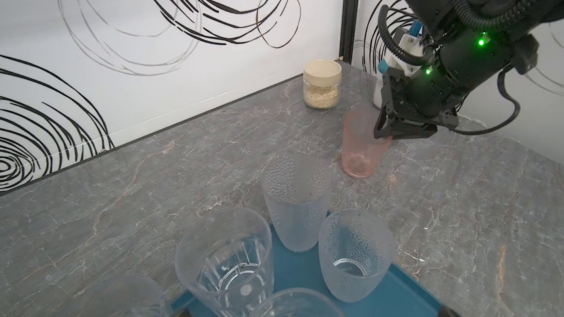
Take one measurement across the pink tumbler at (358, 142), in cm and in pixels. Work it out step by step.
Physical size: about 6.8 cm
Edges: (342, 141), (388, 144)
Size in pixels = sqrt((388 - 342)^2 + (144 - 141)^2) = 46 px
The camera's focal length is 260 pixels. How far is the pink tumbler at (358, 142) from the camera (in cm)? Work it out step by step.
Depth = focal length * physical size / size in pixels = 260 * 6.8 / 46 = 38.4 cm
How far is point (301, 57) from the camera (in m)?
0.690
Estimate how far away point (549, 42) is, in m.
0.446
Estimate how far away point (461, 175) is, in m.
0.430
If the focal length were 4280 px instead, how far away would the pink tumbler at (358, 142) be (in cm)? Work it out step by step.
Depth = focal length * physical size / size in pixels = 4280 * 6.8 / 46 = 632.7 cm
